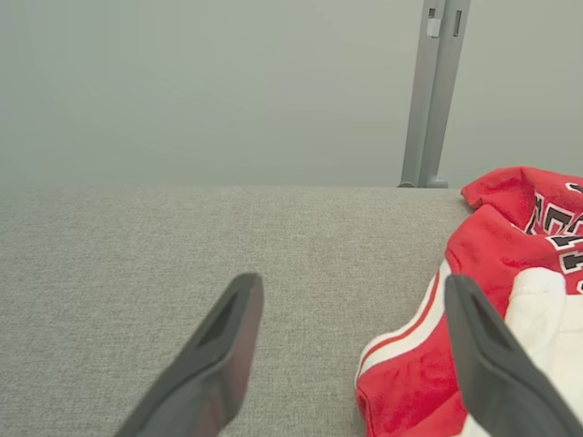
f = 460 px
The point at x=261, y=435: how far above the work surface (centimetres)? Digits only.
0.0
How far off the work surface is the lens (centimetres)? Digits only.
19.1
